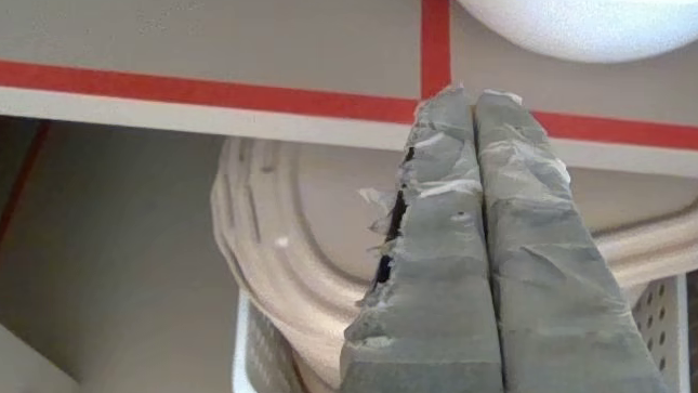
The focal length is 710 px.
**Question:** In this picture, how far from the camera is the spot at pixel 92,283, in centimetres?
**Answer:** 58.9 cm.

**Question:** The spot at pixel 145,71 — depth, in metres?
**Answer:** 0.205 m.

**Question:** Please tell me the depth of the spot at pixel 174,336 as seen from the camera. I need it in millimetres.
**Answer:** 576 mm.

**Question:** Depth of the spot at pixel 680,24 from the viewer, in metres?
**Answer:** 0.176 m.

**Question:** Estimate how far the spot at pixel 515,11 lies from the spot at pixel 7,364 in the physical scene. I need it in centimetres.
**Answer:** 38.6 cm.

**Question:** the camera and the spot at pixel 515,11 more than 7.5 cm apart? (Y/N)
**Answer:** Y.

